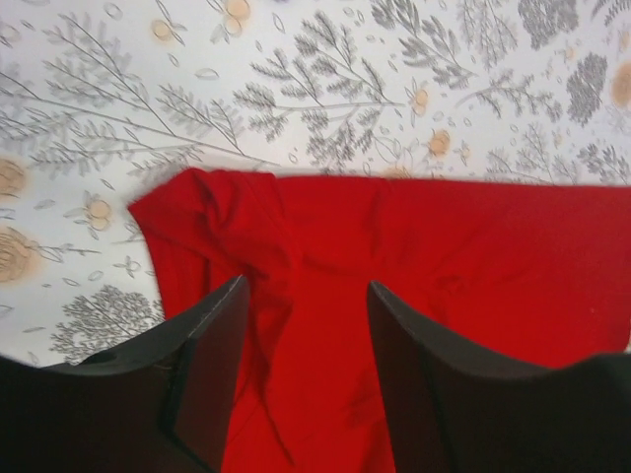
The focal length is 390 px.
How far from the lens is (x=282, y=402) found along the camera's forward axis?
28.7 centimetres

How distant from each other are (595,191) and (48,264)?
479mm

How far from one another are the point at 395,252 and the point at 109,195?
0.641 feet

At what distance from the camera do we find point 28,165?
0.604 feet

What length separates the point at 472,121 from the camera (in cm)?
30.0

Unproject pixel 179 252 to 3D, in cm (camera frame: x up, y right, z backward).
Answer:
(-0.7, -7.4, -22.4)

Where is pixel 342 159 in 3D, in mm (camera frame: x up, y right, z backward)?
(54, 23, -259)

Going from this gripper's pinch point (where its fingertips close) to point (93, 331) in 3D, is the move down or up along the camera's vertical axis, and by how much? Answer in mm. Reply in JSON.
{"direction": "down", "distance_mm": 34}

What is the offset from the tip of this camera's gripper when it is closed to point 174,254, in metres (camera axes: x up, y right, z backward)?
(0.010, -0.076, -0.074)

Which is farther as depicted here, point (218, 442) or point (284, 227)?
point (284, 227)

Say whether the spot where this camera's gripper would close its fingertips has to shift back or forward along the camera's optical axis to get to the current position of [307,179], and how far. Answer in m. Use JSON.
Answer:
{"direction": "forward", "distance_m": 0.096}

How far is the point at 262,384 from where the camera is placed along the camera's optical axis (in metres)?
0.274

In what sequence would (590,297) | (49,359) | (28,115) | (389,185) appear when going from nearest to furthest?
(28,115) → (49,359) → (389,185) → (590,297)

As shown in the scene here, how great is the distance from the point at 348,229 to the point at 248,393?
0.135 metres

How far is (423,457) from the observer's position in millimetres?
76

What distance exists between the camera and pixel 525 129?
0.329 meters

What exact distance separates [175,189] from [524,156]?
0.295m

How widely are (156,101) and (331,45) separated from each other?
109 mm

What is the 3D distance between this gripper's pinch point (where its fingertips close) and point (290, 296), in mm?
111

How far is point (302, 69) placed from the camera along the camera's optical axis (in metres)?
0.230

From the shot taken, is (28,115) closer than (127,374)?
No

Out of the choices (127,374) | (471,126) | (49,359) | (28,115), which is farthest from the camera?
(471,126)

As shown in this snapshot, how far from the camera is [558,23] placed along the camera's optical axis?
312 mm

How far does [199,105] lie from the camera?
0.211 m

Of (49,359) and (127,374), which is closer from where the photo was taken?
(127,374)

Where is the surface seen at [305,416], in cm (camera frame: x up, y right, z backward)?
(-13.9, -0.2, -30.3)

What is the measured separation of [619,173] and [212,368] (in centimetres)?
49.0
